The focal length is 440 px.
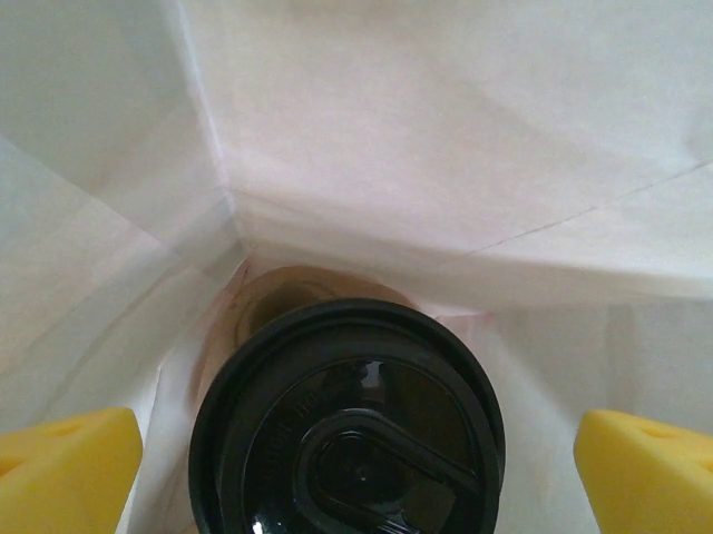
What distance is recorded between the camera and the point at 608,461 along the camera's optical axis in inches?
3.26

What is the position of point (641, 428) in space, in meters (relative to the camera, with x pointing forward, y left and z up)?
(0.080, -0.053, -0.030)

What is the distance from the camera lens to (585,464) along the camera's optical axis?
0.298ft

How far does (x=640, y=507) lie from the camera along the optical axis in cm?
7.5

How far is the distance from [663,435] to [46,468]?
4.07 inches

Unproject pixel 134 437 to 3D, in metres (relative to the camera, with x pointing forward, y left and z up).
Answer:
(0.091, 0.045, -0.036)

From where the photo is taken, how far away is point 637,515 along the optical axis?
75mm

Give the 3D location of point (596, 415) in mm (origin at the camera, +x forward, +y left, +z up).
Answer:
(87, -49, -30)

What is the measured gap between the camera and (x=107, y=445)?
0.083 m

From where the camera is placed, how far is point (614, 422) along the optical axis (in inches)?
3.24

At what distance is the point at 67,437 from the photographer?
76 millimetres

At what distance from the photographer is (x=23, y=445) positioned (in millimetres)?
73

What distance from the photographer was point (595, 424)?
0.284ft
